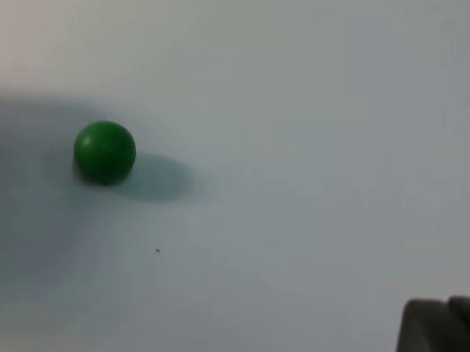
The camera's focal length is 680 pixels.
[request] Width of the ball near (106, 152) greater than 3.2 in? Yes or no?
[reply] No
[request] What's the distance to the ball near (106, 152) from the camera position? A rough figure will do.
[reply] 18 in
